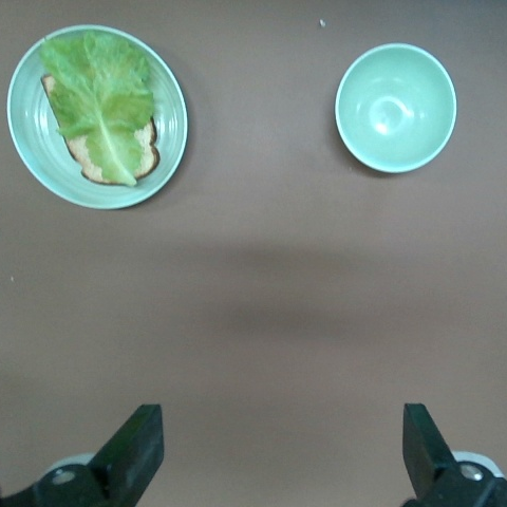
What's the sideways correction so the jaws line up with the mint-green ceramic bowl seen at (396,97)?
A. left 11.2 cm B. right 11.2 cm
B
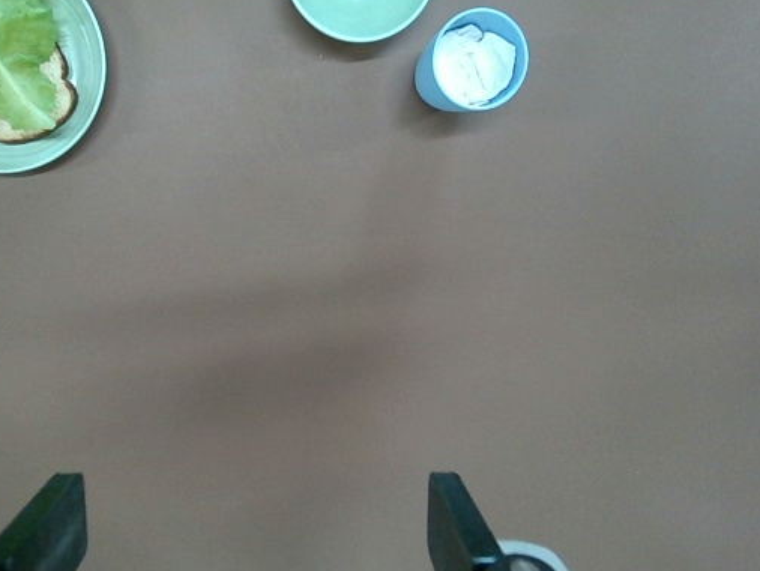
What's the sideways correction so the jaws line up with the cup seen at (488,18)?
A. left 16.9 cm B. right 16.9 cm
B
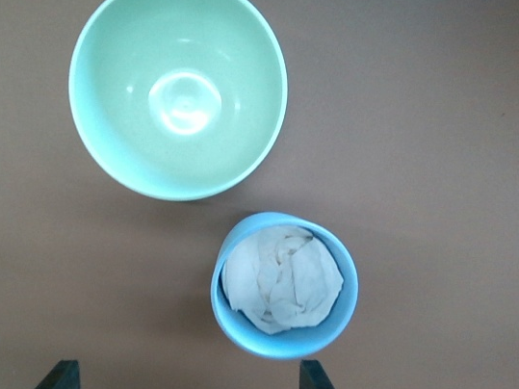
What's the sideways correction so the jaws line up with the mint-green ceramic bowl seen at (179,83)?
Left 1.5 cm
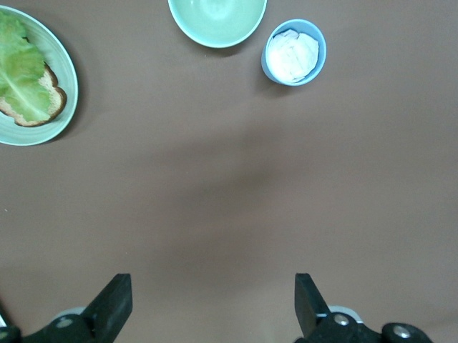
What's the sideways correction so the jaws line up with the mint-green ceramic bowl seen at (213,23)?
Left 1.7 cm
